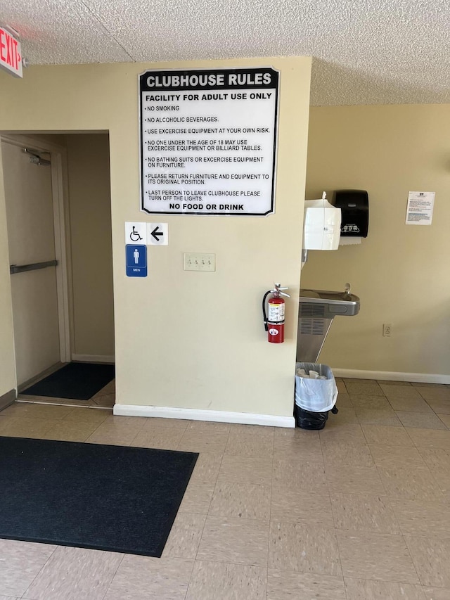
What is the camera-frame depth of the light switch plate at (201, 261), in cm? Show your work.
Edge pixels: (183, 261), (215, 262)
Actual span across the line of sight ≈ 21.6 cm
Apparent span = √((215 − 183)² + (262 − 261)²) = 32 px
Focal length ≈ 400 px
Depth = focal length × actual span ÷ apparent span = 400 × 21.6 ÷ 32 = 270.0 cm
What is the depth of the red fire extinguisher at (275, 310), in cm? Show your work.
Edge pixels: (278, 283), (270, 343)
Actual span across the line of sight ≈ 39.2 cm
Apparent span = √((278 − 270)² + (343 − 283)²) = 61 px
Depth = focal length × actual span ÷ apparent span = 400 × 39.2 ÷ 61 = 257.0 cm
